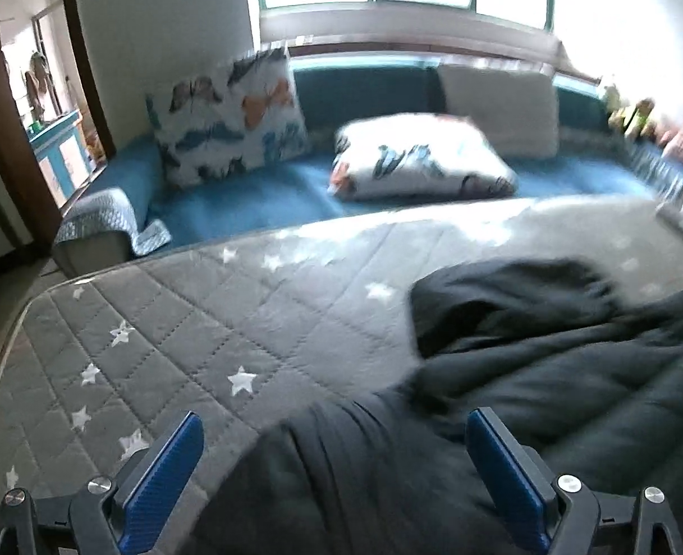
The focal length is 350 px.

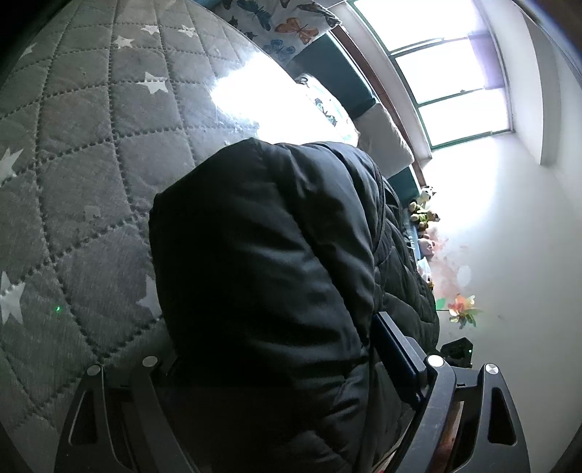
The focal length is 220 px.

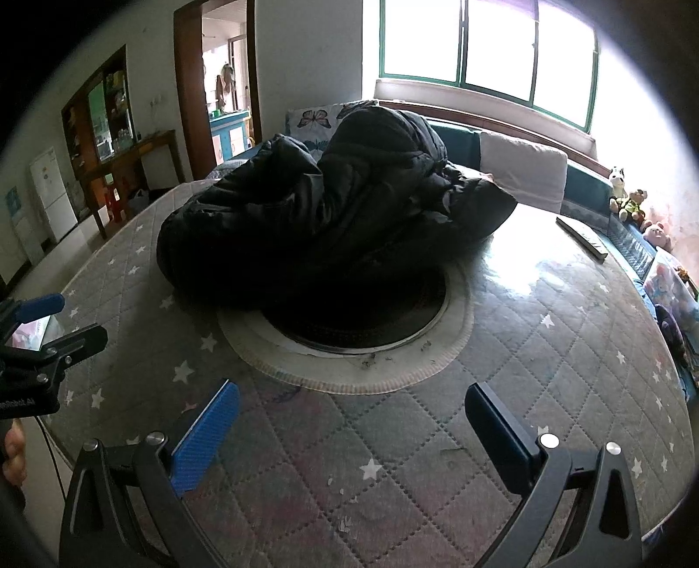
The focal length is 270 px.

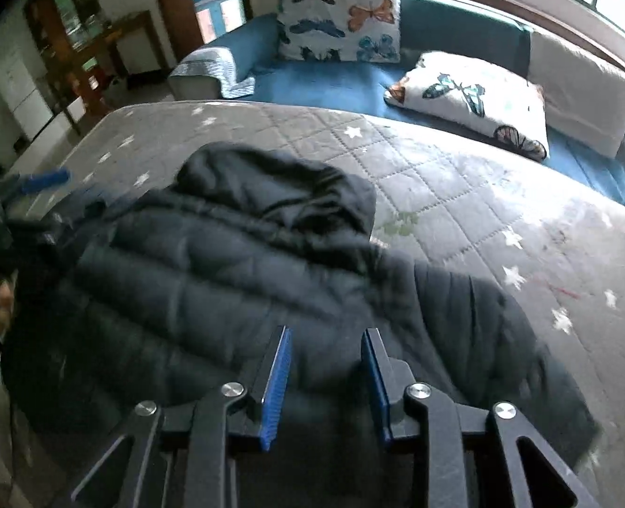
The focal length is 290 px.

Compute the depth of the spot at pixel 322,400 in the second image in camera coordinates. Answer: 7.2 cm
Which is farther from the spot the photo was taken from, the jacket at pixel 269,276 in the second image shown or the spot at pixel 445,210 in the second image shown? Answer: the spot at pixel 445,210 in the second image shown
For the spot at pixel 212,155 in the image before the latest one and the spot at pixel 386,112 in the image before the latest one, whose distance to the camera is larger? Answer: the spot at pixel 212,155 in the image before the latest one
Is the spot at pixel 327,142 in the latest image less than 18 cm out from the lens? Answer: no
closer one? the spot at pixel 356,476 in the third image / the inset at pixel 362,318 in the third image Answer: the spot at pixel 356,476 in the third image
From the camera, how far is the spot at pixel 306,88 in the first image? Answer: 155.5 cm
